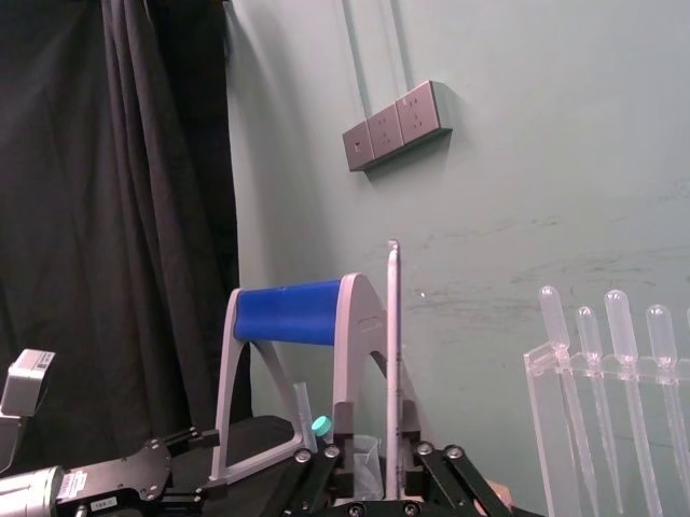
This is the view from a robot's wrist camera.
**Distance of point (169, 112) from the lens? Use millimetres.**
I'd estimate 1030 millimetres.

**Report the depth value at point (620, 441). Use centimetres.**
56.7 centimetres from the camera.

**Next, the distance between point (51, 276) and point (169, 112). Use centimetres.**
Roughly 52.9 centimetres.

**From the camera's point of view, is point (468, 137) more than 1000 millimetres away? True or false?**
False

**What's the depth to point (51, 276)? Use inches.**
Roughly 43.1 inches.

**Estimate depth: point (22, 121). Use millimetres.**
Close to 1090 millimetres.

